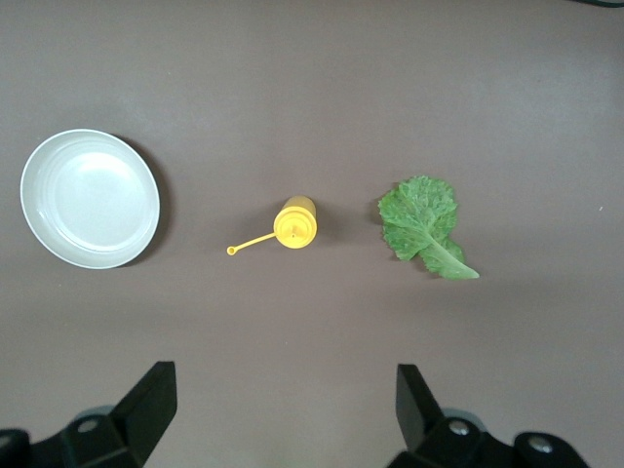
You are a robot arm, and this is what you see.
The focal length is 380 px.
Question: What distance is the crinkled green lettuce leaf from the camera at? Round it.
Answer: 0.54 metres

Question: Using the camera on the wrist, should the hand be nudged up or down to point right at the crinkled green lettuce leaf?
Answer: up

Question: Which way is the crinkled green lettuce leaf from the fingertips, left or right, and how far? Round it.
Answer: 0.17 metres to the right

